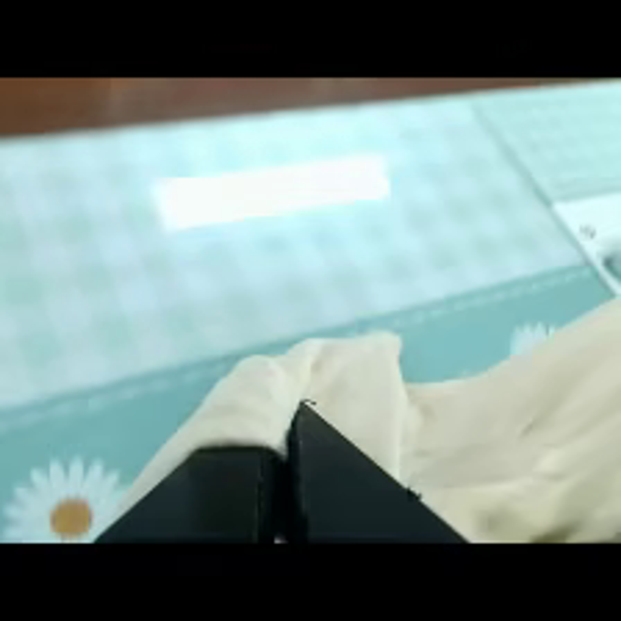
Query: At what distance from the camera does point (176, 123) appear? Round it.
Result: 0.91 m
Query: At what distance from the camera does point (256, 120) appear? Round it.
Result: 0.96 m
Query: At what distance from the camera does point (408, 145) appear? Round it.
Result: 1.02 m
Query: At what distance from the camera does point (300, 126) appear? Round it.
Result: 0.98 m
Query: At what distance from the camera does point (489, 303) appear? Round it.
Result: 0.90 m
